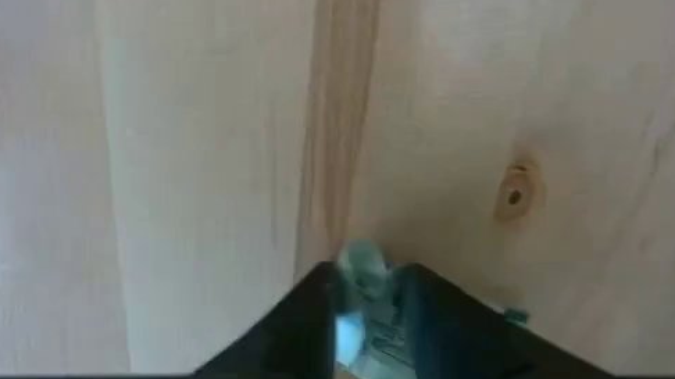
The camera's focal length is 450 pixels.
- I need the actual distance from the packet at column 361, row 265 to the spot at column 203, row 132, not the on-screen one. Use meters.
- 0.045 meters.
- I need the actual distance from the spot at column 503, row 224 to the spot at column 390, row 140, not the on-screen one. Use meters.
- 0.032 meters.
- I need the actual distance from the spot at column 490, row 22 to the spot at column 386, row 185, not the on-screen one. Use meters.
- 0.037 meters.
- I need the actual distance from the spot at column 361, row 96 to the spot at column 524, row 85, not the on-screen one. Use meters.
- 0.032 meters.
